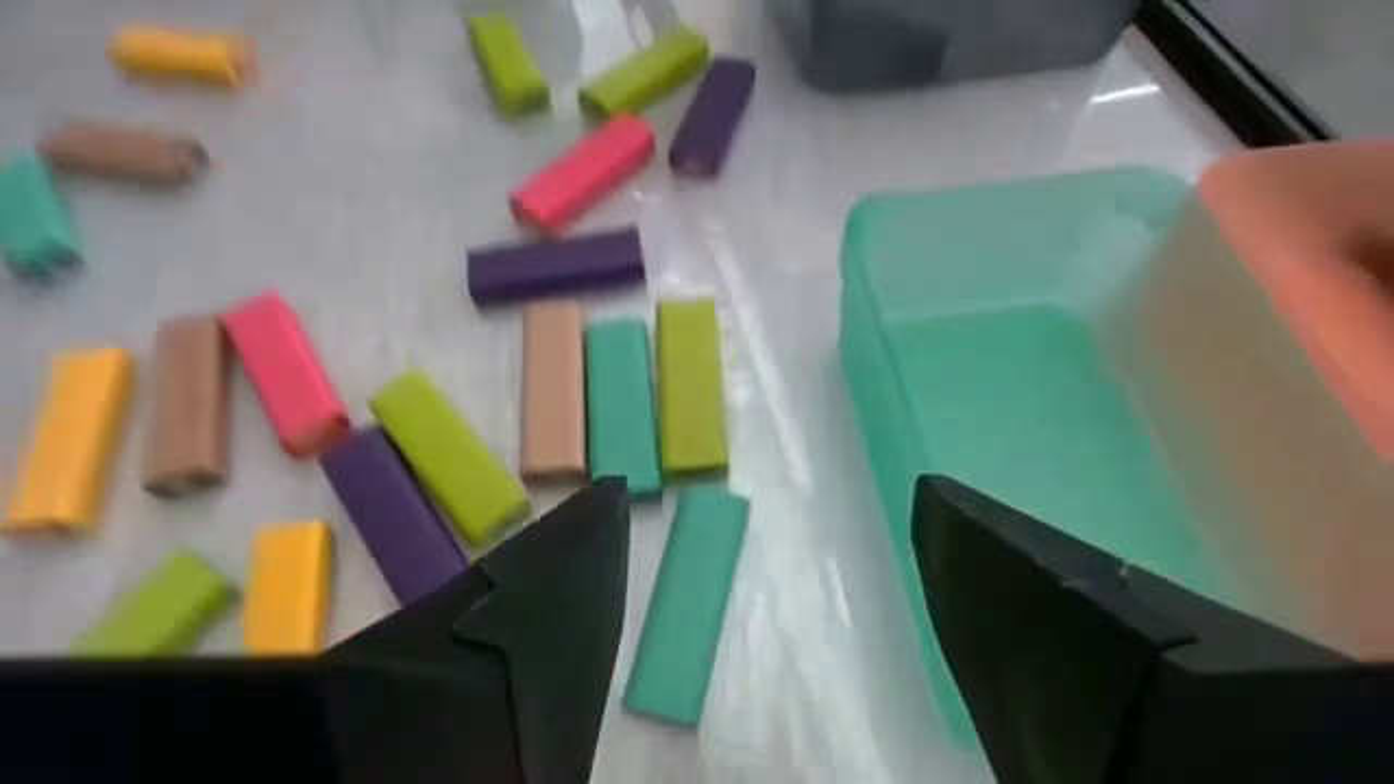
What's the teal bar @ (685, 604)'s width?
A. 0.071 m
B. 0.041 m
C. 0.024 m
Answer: C. 0.024 m
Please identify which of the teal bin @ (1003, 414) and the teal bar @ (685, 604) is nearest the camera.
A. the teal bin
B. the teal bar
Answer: B. the teal bar
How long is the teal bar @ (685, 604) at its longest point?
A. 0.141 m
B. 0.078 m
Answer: B. 0.078 m
